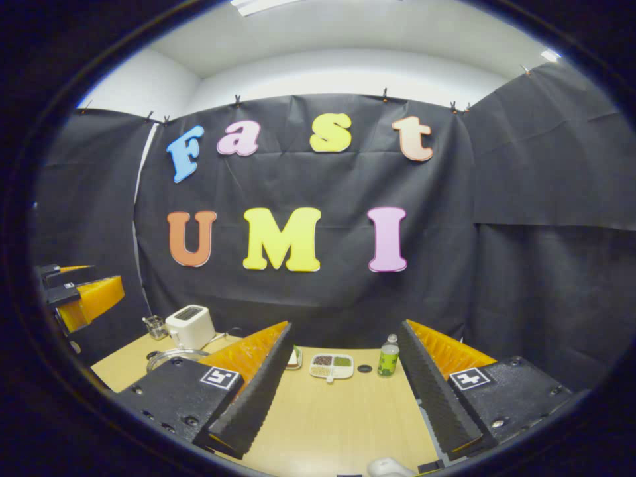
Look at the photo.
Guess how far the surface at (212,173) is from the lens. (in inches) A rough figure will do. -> That's 37 inches.
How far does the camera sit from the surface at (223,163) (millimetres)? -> Estimated at 954 millimetres.
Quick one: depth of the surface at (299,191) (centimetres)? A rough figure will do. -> Depth: 92 centimetres.
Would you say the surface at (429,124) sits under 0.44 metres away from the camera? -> nope
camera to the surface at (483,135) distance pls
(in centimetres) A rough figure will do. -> 67 centimetres, roughly.
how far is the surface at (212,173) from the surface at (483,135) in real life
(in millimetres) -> Just about 1347 millimetres.
